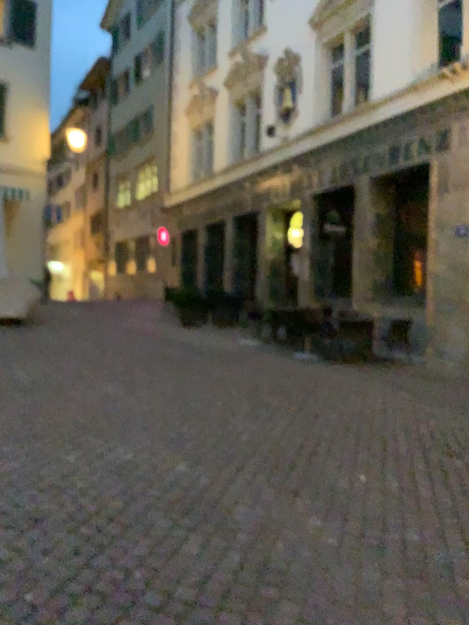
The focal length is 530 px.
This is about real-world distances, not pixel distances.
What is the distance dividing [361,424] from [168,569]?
297cm

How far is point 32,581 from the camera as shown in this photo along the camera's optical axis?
2.18 meters

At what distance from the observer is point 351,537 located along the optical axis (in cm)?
279

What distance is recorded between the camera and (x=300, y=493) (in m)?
3.31

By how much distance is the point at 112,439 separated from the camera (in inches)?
155

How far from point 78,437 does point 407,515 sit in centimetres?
233

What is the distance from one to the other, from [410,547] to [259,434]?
181cm

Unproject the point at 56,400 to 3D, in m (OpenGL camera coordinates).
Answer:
(-1.59, -0.85, -4.75)

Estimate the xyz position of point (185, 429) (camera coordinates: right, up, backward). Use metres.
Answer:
(-0.39, -1.02, -4.33)

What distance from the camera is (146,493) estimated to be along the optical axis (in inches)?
122

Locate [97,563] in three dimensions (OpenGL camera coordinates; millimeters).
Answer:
(-604, -1148, -2348)

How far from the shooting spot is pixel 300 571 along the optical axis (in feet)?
7.98

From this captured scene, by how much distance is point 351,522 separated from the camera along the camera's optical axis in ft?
9.69

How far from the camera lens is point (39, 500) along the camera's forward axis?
2.88m

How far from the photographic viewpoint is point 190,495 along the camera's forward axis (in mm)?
3131
